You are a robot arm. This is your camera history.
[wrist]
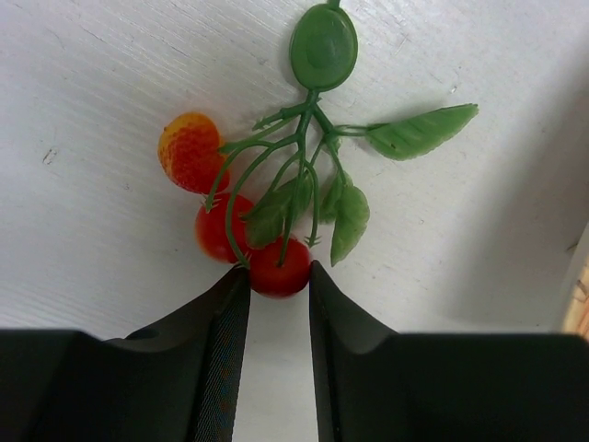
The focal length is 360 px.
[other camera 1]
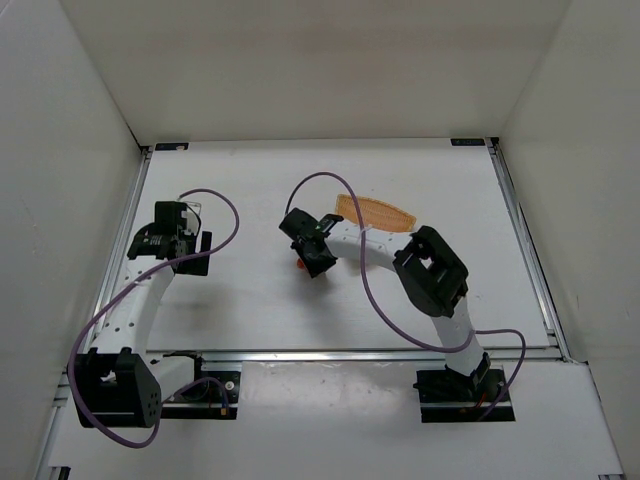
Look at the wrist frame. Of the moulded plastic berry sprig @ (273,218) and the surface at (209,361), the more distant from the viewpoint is the moulded plastic berry sprig @ (273,218).
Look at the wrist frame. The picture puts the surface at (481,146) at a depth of 12.9 centimetres.
